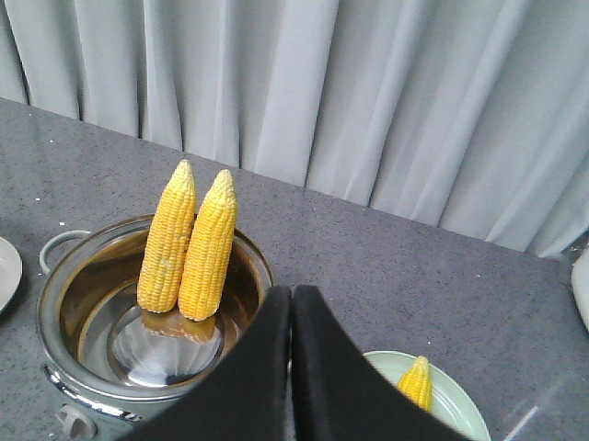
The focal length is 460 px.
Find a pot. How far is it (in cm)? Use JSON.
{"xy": [123, 360], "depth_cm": 50.1}
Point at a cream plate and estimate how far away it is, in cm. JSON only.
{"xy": [15, 270], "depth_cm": 60.0}
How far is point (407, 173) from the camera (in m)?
0.774
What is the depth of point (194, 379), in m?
0.435
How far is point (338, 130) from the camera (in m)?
0.774
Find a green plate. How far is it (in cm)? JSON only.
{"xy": [455, 408], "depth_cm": 53.3}
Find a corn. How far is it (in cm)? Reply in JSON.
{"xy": [158, 285], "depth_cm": 52.1}
